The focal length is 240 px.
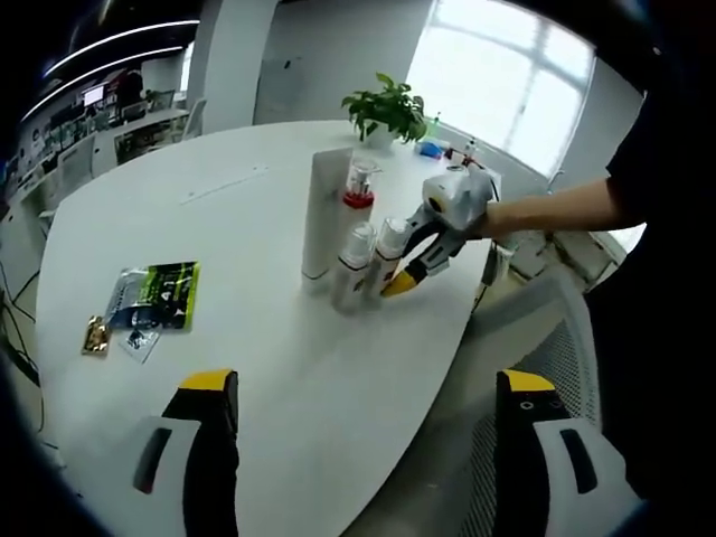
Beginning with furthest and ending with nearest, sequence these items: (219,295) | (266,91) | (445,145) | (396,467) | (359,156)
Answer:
1. (266,91)
2. (445,145)
3. (359,156)
4. (219,295)
5. (396,467)

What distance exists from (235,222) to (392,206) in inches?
14.27

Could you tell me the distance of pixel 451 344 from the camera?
0.307m

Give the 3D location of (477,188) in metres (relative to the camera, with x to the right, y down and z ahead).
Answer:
(0.129, -0.092, 0.237)

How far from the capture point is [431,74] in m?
1.768

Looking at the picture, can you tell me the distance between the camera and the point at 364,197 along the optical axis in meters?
0.268

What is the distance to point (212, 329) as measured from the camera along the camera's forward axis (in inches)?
9.26

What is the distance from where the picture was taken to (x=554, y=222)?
249mm

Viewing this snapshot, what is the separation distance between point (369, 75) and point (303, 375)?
113.85 inches

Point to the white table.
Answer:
[279, 369]

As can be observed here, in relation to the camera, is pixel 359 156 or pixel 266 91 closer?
pixel 359 156

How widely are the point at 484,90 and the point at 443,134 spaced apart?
70.7 centimetres

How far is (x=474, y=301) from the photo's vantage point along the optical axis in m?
0.386

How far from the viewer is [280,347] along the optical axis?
0.248 metres

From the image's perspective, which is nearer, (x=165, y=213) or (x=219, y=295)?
(x=219, y=295)

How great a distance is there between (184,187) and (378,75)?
0.944 metres

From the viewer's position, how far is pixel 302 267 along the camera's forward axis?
0.947ft

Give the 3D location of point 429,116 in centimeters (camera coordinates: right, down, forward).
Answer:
(69.4, -160.7, 206.5)
